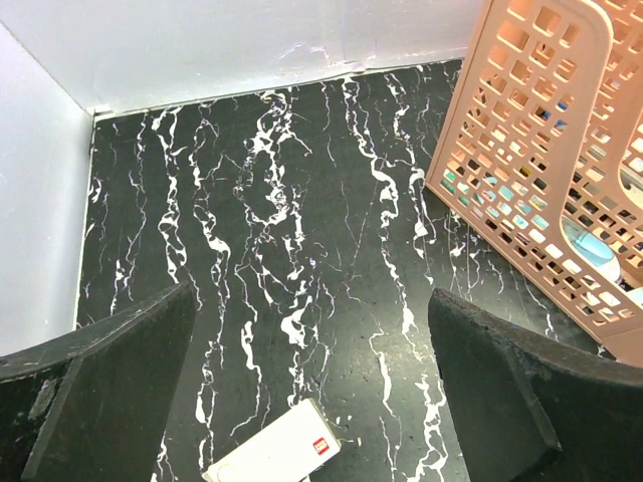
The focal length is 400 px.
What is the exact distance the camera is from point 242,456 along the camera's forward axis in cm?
36.0

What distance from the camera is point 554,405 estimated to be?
0.229 feet

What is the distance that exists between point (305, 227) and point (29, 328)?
0.327 m

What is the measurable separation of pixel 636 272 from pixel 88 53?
0.694 metres

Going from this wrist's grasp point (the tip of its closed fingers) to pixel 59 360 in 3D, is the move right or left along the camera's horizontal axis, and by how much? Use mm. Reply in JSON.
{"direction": "left", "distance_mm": 46}

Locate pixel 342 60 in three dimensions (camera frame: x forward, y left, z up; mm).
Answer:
(564, -40, 263)

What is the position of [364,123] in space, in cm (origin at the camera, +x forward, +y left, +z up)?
(53.3, -6.8, 16.3)

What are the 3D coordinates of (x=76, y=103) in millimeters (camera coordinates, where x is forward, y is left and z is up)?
(570, 347, 205)

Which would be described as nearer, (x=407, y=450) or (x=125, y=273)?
(x=407, y=450)

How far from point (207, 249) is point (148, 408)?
386mm

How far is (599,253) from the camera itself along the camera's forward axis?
0.388m

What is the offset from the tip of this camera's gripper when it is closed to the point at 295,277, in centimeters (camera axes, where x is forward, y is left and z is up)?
(31.0, 1.9, -2.1)

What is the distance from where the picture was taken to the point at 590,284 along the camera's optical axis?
36.3cm

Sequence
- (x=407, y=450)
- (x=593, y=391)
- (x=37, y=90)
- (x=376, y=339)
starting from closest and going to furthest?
(x=593, y=391) → (x=407, y=450) → (x=376, y=339) → (x=37, y=90)

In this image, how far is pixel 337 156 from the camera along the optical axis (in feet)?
1.695

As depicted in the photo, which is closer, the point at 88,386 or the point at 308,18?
the point at 88,386

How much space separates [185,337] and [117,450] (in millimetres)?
50

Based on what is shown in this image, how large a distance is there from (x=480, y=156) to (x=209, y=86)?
1.294 feet

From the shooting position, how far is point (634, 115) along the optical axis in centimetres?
31.4

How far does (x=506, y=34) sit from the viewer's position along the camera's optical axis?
270 mm

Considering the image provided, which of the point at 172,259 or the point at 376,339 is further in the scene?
the point at 172,259

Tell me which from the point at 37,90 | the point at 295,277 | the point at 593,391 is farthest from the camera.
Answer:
the point at 37,90

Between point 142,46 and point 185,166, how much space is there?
160 millimetres

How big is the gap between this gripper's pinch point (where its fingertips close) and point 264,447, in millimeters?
275

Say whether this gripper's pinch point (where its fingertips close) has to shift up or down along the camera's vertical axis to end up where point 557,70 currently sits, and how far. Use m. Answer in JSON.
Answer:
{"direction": "up", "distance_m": 0.134}

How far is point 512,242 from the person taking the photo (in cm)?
41.8

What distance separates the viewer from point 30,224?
451 mm
